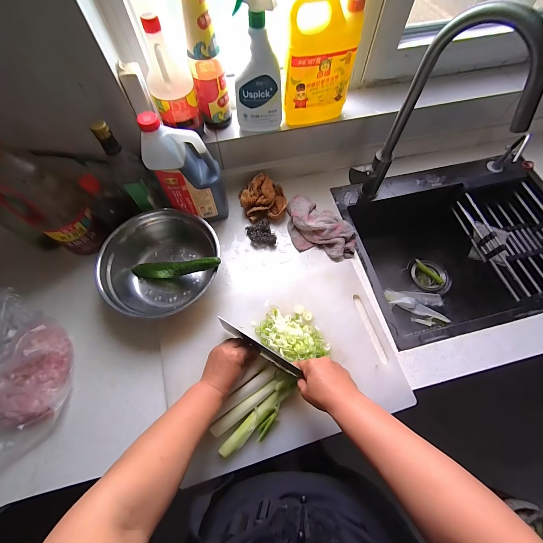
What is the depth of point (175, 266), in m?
0.590
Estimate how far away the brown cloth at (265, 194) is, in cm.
70.2
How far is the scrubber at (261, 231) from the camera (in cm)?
68.4
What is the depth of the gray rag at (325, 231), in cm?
67.8
